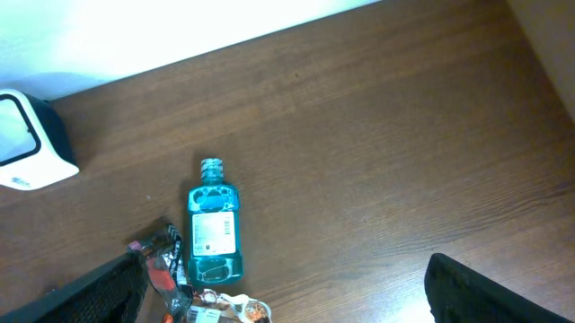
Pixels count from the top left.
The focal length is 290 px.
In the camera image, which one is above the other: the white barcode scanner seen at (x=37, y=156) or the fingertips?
the white barcode scanner seen at (x=37, y=156)
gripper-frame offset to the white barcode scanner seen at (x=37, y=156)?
338 mm left / 86 mm down / 284 mm forward
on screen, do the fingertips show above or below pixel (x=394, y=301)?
above
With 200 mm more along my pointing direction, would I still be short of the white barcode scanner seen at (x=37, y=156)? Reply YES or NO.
YES
